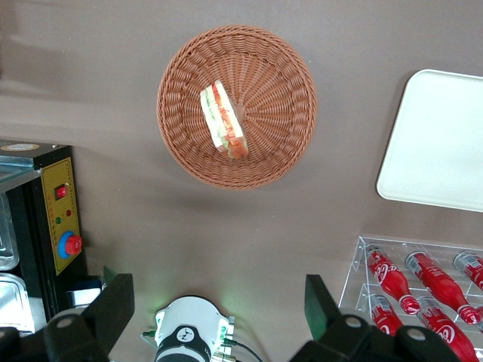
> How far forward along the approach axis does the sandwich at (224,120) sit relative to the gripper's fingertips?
Around 35.8 cm to go.
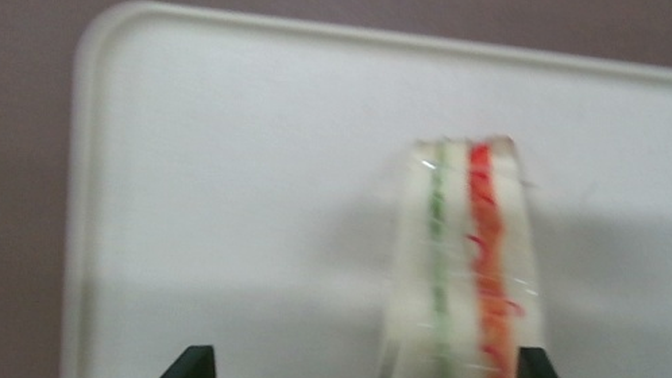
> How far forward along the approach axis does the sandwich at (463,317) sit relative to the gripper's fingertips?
Around 5.3 cm to go.
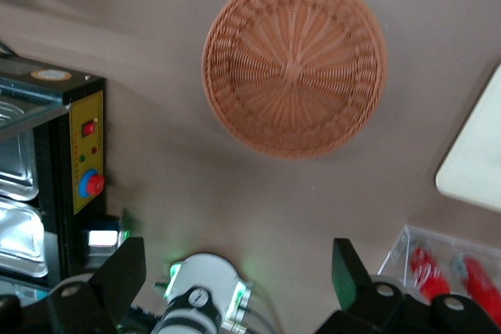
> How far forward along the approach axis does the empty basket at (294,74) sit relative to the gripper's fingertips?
Around 41.0 cm to go.
